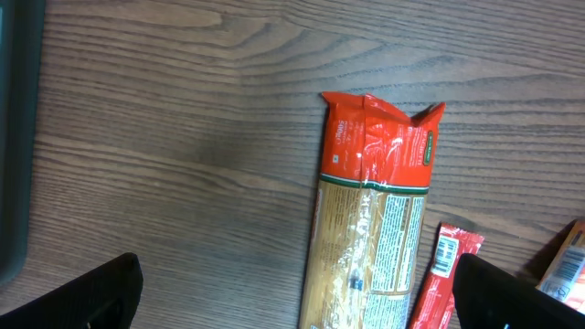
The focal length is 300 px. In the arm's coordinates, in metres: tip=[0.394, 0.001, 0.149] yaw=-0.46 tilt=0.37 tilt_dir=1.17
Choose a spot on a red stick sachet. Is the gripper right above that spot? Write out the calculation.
Red stick sachet: pixel (460, 242)
Where the gripper would land: (297, 189)
Offset right in the image ≈ 0.134 m
Offset up in the image ≈ -0.041 m
Image right, in the arm's axes = (cos(yaw), sin(yaw)) = (cos(-0.46), sin(-0.46)) = (0.896, -0.444)
Image up, in the arm's axes = (-sin(yaw), cos(yaw)) = (0.444, 0.896)
Move = offset right · image right + offset up · image up = 0.134 · (0.896, -0.444) + (-0.041) · (0.444, 0.896) = (0.102, -0.096) m
New position = tip + move = (0.394, 0.001) + (0.102, -0.096) = (0.496, -0.095) m
Length of the move = √(0.102² + (-0.096)²) = 0.140 m
Lined up (within 0.02 m)? 0.140 ≥ 0.02, so no
